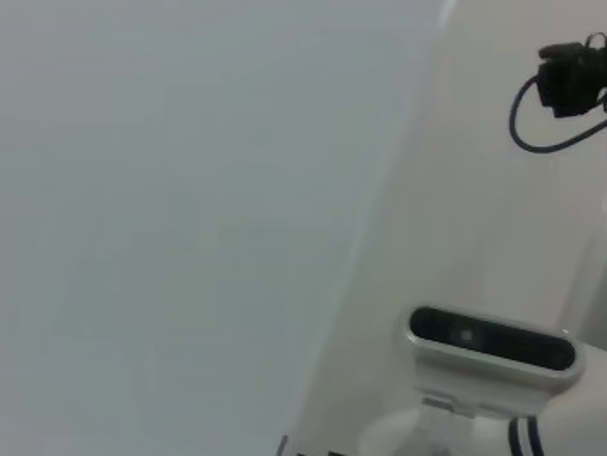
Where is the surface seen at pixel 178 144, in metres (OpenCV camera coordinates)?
(-0.109, -0.073, 0.911)

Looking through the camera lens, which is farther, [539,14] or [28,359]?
[539,14]

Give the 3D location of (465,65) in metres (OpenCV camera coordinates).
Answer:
(0.309, -0.310, 2.078)

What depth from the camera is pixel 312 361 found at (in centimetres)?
90.3

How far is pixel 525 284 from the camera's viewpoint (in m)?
2.062

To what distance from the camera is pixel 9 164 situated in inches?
35.86

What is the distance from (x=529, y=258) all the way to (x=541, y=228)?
0.063 metres

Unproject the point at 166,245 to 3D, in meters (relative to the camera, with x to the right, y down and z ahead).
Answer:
(-0.119, 0.014, 0.904)

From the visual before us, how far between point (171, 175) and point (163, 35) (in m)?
0.122

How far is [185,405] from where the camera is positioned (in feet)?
2.935

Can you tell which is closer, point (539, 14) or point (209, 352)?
point (209, 352)

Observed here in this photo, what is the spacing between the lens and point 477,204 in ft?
6.802

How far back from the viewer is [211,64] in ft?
3.006

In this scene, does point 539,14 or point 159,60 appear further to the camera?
point 539,14

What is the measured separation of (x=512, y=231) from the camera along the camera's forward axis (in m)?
2.070

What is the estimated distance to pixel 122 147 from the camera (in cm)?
91.1

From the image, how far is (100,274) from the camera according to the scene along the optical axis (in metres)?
0.902

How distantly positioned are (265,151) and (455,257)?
1.201m

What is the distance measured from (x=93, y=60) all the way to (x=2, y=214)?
157 millimetres

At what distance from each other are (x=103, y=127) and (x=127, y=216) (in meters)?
0.081

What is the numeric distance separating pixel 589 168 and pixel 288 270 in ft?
4.299
